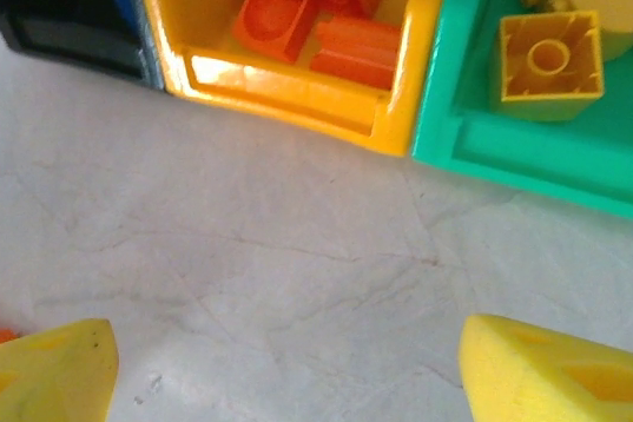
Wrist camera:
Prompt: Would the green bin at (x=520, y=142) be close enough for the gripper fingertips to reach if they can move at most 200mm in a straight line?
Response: Yes.

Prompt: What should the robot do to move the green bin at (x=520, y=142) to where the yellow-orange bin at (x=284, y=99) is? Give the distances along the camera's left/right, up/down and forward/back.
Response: Left: 84mm, up: 21mm and forward: 40mm.

